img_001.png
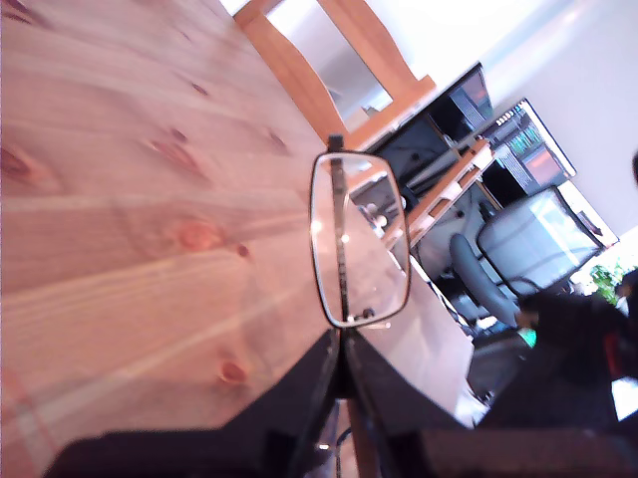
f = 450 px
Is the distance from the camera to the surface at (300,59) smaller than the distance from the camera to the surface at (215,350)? nope
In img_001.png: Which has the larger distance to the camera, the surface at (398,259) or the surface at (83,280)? As for the surface at (398,259) and the surface at (83,280), the farther away is the surface at (83,280).
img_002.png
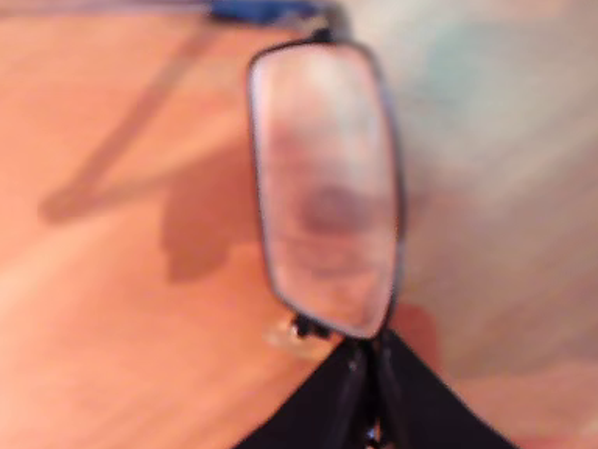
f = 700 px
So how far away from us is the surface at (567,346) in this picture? In camera coordinates, the surface at (567,346) has a depth of 0.141 m.
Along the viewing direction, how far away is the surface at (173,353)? The z-distance from the camera to the surface at (173,353) is 0.142 m.
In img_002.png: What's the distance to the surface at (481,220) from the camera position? The surface at (481,220) appears at a camera distance of 0.137 m.
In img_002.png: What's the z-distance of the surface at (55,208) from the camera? The picture puts the surface at (55,208) at a depth of 0.137 m.
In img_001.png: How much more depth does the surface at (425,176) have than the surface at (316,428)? The offset in depth of the surface at (425,176) relative to the surface at (316,428) is 3.262 m.
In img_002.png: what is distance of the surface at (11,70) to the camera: The range from the camera to the surface at (11,70) is 0.132 m.
